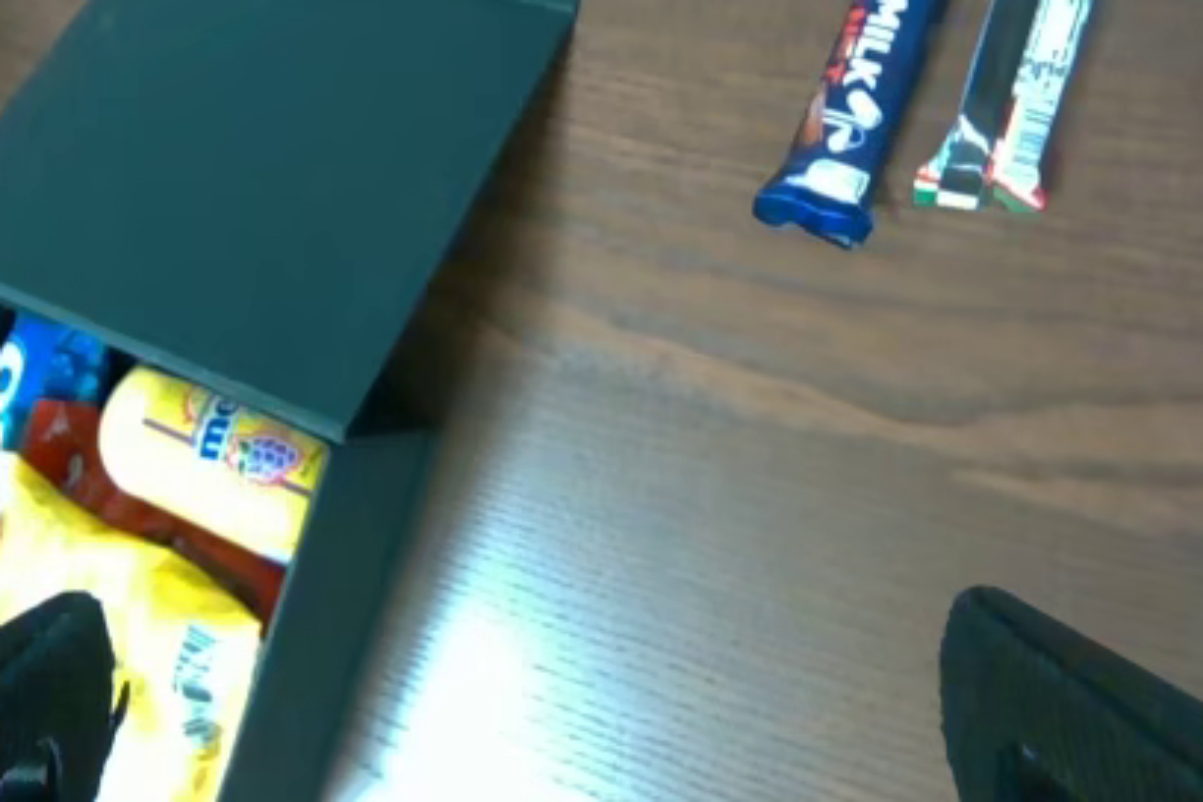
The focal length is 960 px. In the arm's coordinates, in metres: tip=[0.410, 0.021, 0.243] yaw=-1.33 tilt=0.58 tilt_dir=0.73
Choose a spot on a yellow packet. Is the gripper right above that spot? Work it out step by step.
Yellow packet: at (22, 552)
Spot straight below the gripper: (729, 468)
Error right in the picture ≈ -0.249 m
Error up in the picture ≈ -0.034 m
Picture right, in the arm's axes = (cos(yaw), sin(yaw)) = (cos(-1.33), sin(-1.33)) = (0.238, -0.971)
Picture up, in the arm's axes = (-sin(yaw), cos(yaw)) = (0.971, 0.238)
Move = error right · picture right + error up · picture up = -0.249 · (0.238, -0.971) + (-0.034) · (0.971, 0.238) = (-0.092, 0.234) m
Goal = tip + move = (0.410, 0.021) + (-0.092, 0.234) = (0.318, 0.255) m
Distance to move = √((-0.092)² + 0.234²) = 0.251 m
Lined up (within 0.02 m)? 0.251 ≥ 0.02, so no
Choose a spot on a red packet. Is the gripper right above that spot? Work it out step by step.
Red packet: at (66, 423)
Spot straight below the gripper: (729, 468)
Error right in the picture ≈ -0.259 m
Error up in the picture ≈ 0.013 m
Picture right, in the arm's axes = (cos(yaw), sin(yaw)) = (cos(-1.33), sin(-1.33)) = (0.238, -0.971)
Picture up, in the arm's axes = (-sin(yaw), cos(yaw)) = (0.971, 0.238)
Move = error right · picture right + error up · picture up = -0.259 · (0.238, -0.971) + 0.013 · (0.971, 0.238) = (-0.049, 0.255) m
Goal = tip + move = (0.410, 0.021) + (-0.049, 0.255) = (0.361, 0.276) m
Distance to move = √((-0.049)² + 0.255²) = 0.260 m
Lined up (within 0.02 m)? 0.260 ≥ 0.02, so no
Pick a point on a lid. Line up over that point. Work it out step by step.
Lid: at (210, 190)
Spot straight below the gripper: (729, 468)
Error right in the picture ≈ -0.177 m
Error up in the picture ≈ 0.098 m
Picture right, in the arm's axes = (cos(yaw), sin(yaw)) = (cos(-1.33), sin(-1.33)) = (0.238, -0.971)
Picture up, in the arm's axes = (-sin(yaw), cos(yaw)) = (0.971, 0.238)
Move = error right · picture right + error up · picture up = -0.177 · (0.238, -0.971) + 0.098 · (0.971, 0.238) = (0.053, 0.195) m
Goal = tip + move = (0.410, 0.021) + (0.053, 0.195) = (0.463, 0.216) m
Distance to move = √(0.053² + 0.195²) = 0.202 m
Lined up to begin with (within 0.02 m)? 0.202 ≥ 0.02, so no
